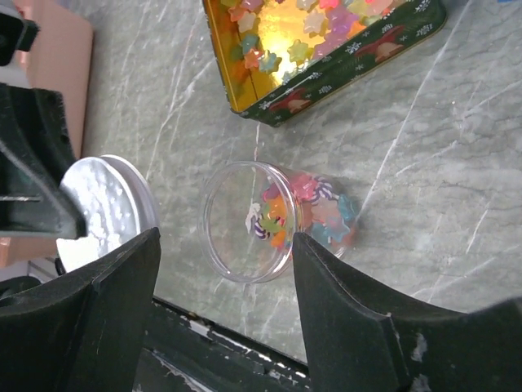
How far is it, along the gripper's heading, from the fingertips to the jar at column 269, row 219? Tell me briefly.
10.0 centimeters from the fingertips.
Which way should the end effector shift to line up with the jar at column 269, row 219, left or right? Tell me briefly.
Going by the photo, right.
